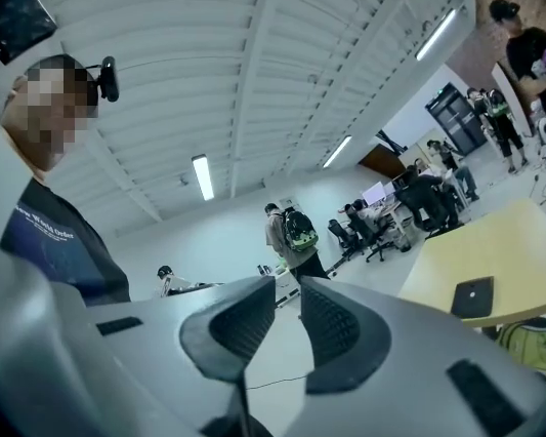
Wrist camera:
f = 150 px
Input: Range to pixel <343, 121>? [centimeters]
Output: Around 316.0cm
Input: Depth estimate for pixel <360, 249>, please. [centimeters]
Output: Around 383.0cm
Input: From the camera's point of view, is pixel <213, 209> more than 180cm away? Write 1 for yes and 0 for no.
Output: 1
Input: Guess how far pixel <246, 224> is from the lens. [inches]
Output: Around 148.2in
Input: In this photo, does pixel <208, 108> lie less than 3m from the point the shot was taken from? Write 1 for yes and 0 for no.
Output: 1
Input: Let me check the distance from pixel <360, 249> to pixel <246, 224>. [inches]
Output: Around 121.8in
